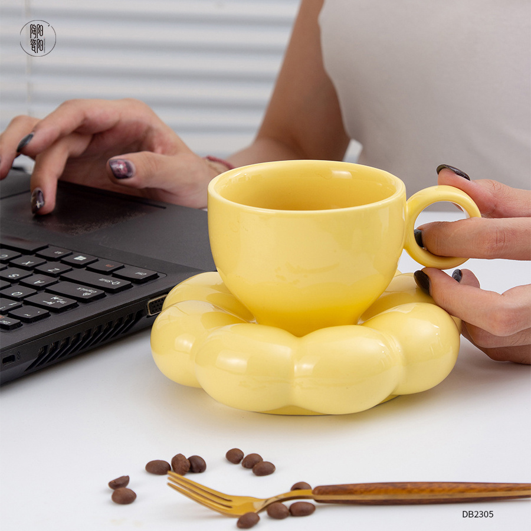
From one end to the other, the yellow saucer at (x=309, y=359) is roughly 0.128 m.
From one end to the other, the yellow ceramic cup at (x=314, y=238) is roughly 0.117 m.
From the viewpoint of this photo, the laptop vent at (x=85, y=340) is 0.444 m away.
From the lens, the yellow saucer at (x=309, y=359) is about 0.374 m away.
The keyboard key at (x=97, y=281) sits 0.476 m from the camera.
